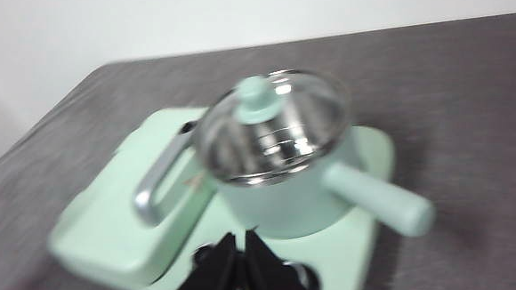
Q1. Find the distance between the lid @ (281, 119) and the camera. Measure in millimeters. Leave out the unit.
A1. 385

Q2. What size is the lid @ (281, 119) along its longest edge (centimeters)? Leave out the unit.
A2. 15.2

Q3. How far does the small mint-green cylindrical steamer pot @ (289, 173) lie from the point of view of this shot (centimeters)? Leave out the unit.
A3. 33.1

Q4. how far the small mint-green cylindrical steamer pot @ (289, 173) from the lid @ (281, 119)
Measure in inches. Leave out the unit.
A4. 2.8

